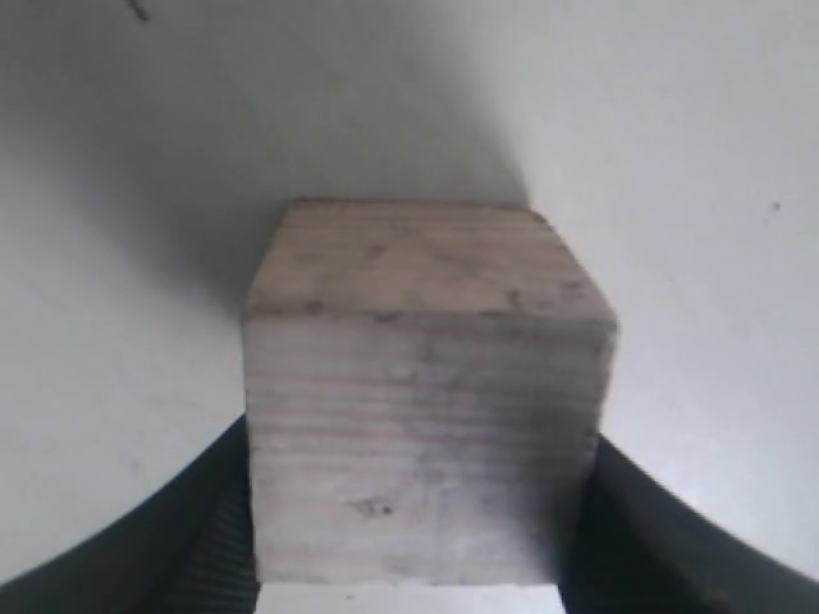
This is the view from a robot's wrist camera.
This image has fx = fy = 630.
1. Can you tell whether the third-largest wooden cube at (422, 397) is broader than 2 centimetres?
Yes.
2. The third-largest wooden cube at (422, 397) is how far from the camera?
8.6 centimetres.
